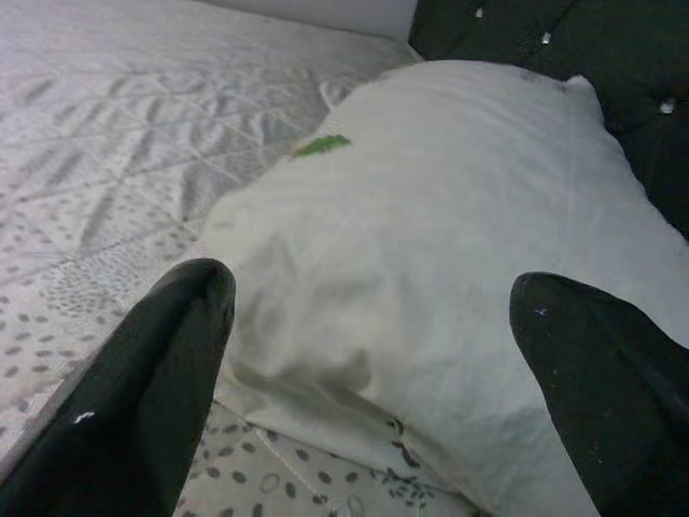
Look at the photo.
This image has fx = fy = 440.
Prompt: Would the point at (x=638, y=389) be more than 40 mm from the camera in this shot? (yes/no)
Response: yes

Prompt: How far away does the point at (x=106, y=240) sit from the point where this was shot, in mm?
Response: 361 mm

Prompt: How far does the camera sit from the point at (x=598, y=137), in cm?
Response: 34.9 cm

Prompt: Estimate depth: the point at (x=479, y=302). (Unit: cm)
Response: 21.1 cm

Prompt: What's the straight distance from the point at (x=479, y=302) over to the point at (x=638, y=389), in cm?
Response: 15.0 cm

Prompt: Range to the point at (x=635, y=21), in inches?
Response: 21.2 in

